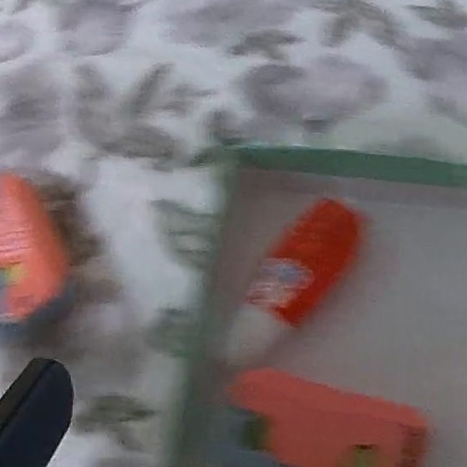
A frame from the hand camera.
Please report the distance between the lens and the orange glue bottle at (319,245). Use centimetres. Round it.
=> Depth: 20 centimetres.
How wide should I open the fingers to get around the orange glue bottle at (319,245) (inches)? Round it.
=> roughly 1 inch
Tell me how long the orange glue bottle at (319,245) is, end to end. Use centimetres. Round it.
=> About 8 centimetres, I think.
